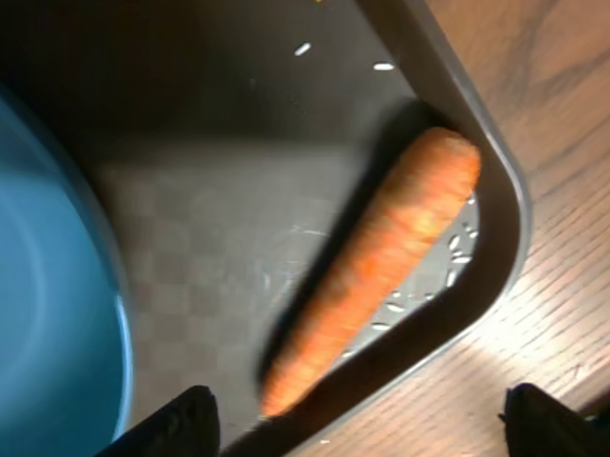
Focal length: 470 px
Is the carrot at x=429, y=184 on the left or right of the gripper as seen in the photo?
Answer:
Right.
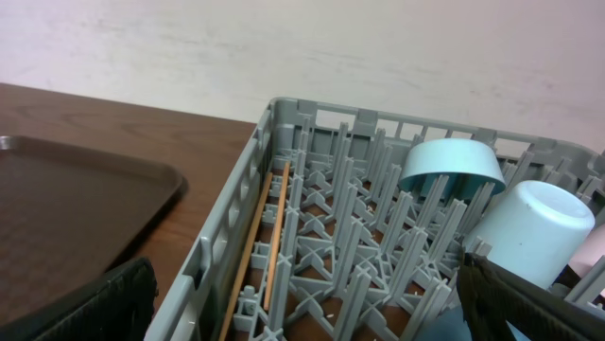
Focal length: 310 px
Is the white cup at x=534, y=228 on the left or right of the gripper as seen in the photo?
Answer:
Right.
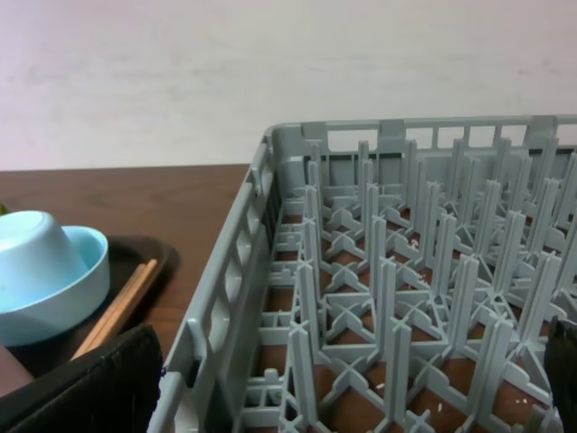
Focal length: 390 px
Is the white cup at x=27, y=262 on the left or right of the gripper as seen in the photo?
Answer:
Left.
